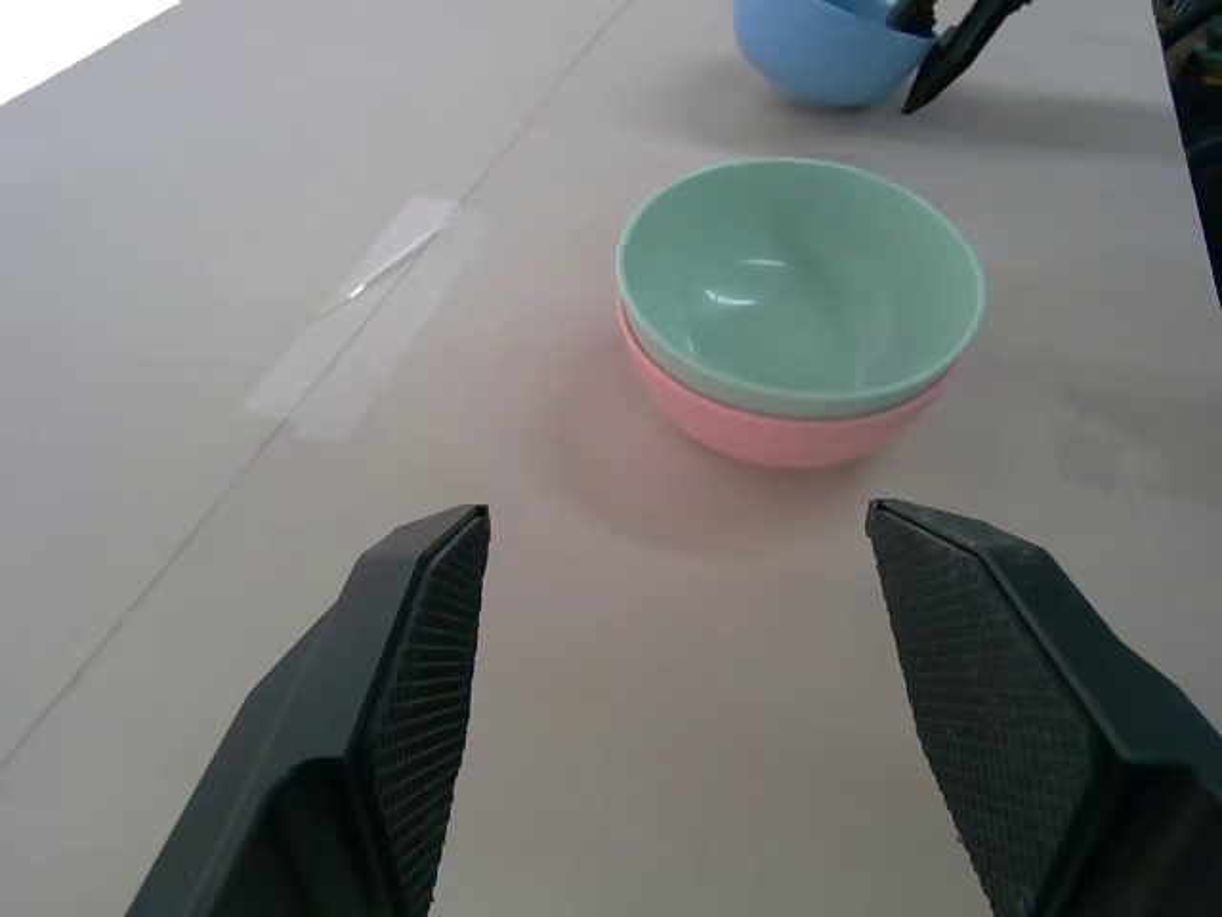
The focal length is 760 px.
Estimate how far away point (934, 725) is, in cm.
8.4
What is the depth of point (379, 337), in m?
0.362
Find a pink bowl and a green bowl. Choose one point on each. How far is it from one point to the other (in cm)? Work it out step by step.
Pink bowl: at (770, 440), depth: about 25.5 cm
Green bowl: at (795, 287), depth: about 33.9 cm
Offset across the image: about 7.7 cm
Depth offset = 33.9 - 25.5 = 8.4 cm
Distance = sqrt(offset across the image^2 + depth offset^2) = sqrt(7.7^2 + 8.4^2) = 11.4 cm
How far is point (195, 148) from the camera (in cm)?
48.5
